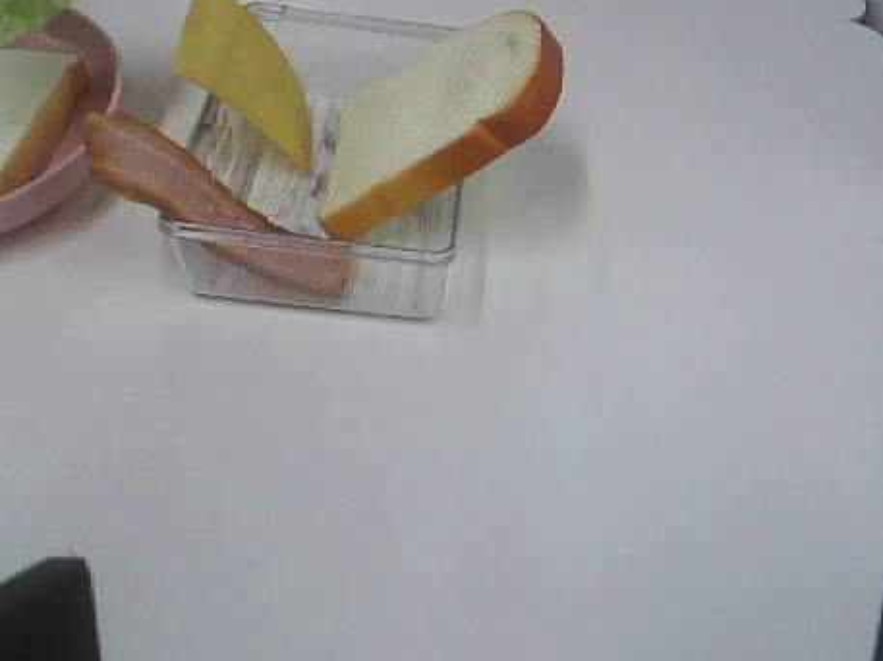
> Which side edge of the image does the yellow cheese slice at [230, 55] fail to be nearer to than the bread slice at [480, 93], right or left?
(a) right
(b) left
a
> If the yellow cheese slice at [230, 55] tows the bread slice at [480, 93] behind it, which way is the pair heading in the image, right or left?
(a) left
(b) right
a
